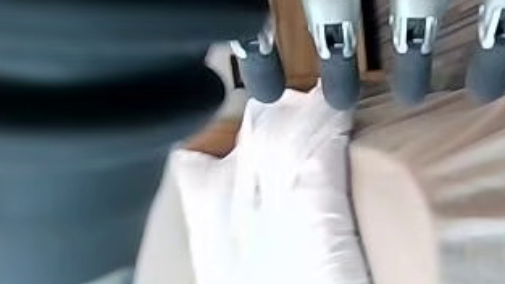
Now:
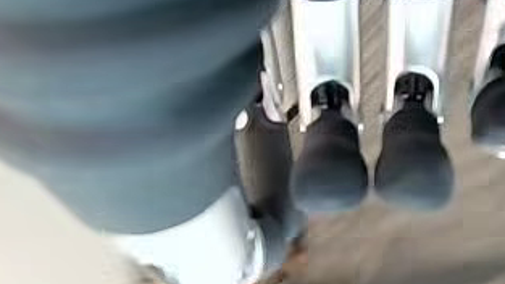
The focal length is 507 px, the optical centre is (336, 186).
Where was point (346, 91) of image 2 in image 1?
on the gripper
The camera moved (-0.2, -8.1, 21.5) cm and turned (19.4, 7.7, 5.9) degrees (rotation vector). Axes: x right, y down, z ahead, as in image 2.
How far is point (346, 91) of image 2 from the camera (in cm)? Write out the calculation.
Same point in image 1: it moves with the camera, so can't triangulate
Estimated depth ≈ 13.9 cm
